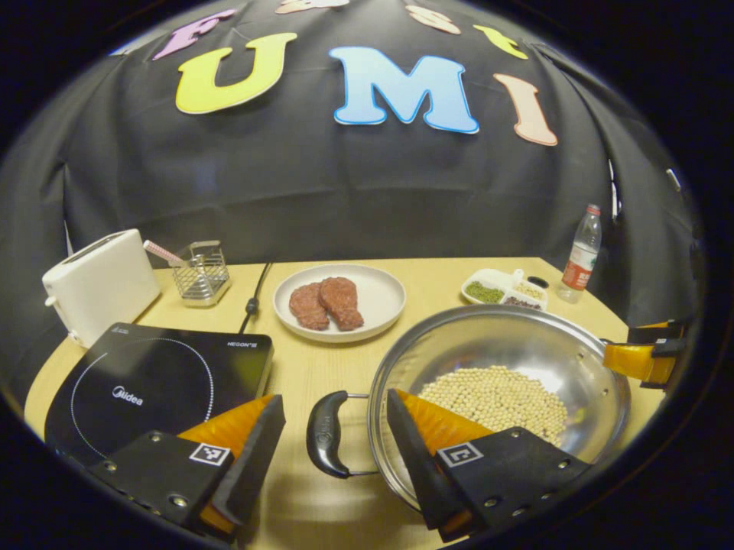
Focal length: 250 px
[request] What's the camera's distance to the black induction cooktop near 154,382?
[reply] Around 15.8cm
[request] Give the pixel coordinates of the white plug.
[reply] I don't see the white plug anywhere in the frame.
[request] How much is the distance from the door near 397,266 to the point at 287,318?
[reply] I can't spot any door.
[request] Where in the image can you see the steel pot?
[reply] 507,342
